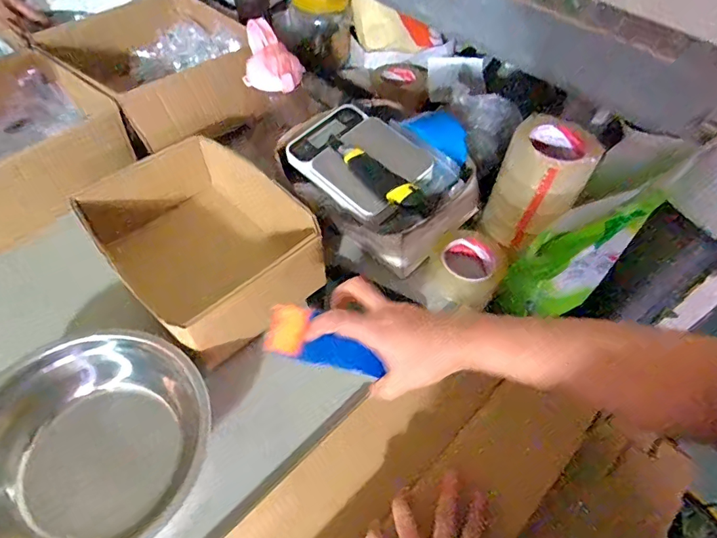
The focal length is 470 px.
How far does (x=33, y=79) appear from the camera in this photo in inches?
32.07

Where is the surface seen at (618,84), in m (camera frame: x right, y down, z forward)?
(0.312, -0.222, 0.565)

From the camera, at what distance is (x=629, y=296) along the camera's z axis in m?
0.733

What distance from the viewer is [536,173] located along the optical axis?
68.6cm

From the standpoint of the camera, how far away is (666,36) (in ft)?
1.647

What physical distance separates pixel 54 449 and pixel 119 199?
0.367 meters

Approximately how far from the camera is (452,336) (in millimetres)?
411

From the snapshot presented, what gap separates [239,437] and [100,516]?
17.0 centimetres

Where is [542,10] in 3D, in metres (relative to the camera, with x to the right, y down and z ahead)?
(0.223, -0.313, 0.569)

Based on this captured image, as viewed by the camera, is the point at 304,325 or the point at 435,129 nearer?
the point at 304,325

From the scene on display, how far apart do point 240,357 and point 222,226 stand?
26.1cm

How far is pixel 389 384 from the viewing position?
427 millimetres

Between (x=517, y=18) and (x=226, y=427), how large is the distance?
0.645m

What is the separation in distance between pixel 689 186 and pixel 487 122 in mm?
385

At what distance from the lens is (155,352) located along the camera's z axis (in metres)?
0.567

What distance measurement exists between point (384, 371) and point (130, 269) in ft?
1.654

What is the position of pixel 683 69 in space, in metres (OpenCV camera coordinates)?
(0.346, -0.213, 0.501)

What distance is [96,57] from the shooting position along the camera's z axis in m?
0.979

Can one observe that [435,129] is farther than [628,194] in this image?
Yes

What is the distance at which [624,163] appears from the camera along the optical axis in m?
0.604

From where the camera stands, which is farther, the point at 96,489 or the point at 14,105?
the point at 14,105

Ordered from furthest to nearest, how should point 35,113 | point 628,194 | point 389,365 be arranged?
point 35,113 > point 628,194 > point 389,365

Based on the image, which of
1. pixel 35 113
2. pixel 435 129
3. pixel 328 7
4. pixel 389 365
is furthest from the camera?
pixel 328 7
